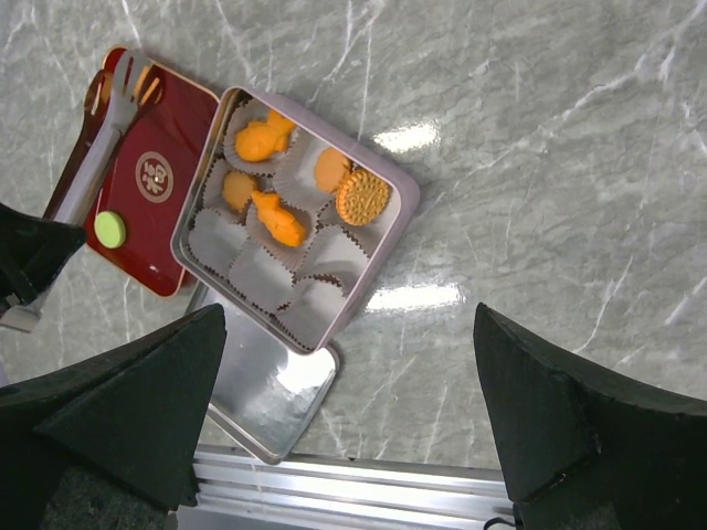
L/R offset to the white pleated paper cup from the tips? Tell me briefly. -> Just about 0.055 metres to the left.
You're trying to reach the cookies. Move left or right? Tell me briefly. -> left
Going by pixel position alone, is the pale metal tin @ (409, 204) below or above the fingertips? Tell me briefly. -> In the picture, the pale metal tin @ (409, 204) is above the fingertips.
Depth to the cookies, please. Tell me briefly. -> 0.396 metres or so.
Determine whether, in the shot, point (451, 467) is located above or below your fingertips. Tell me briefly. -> In the shot, point (451, 467) is below the fingertips.
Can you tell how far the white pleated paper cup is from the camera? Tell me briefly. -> I'd estimate 0.395 metres.
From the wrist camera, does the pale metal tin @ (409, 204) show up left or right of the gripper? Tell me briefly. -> Hmm, right.
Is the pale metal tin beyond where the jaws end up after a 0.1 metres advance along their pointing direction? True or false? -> true
